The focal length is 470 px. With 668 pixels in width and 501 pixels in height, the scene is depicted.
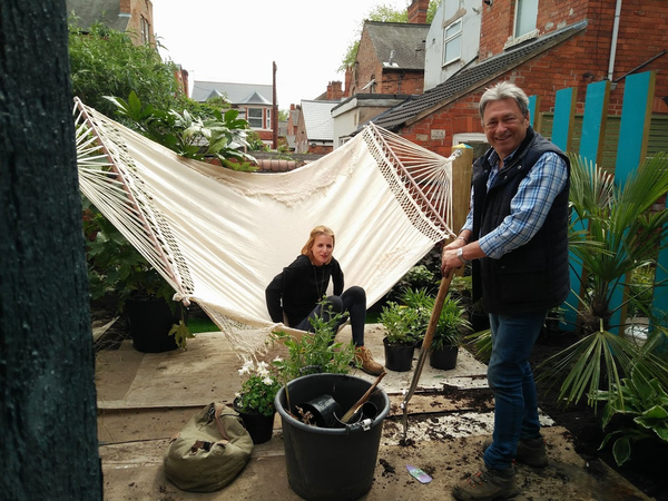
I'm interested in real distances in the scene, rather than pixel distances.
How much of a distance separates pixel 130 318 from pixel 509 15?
6118 mm

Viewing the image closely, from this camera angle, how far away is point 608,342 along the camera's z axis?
6.42 feet

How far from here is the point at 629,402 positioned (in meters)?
1.78

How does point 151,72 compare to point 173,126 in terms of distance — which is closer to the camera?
point 173,126

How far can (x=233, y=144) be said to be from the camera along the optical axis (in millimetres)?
3090

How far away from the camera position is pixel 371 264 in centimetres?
295

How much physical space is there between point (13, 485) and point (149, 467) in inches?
60.3

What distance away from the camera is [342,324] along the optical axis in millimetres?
2588

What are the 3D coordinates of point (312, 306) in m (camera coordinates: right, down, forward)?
(-0.12, 0.31, 2.61)

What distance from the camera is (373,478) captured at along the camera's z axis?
1.68 metres

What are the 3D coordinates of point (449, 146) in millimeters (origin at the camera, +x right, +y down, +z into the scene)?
(1282, -1158, 5281)

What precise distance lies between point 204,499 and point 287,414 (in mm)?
416

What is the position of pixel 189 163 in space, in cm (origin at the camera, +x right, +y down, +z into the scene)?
(-83, -51, 275)

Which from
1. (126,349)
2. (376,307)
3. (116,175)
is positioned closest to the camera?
(116,175)

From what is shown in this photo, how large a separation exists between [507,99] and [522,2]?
5723 millimetres

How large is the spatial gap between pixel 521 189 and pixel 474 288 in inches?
21.6

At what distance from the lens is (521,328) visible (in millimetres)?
1554

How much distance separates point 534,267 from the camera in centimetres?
150

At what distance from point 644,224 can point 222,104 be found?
9793 millimetres

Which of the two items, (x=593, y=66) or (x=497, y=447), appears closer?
(x=497, y=447)

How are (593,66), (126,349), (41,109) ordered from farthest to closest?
(593,66)
(126,349)
(41,109)

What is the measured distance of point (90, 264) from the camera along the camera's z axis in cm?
306

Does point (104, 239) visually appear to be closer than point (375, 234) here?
Yes
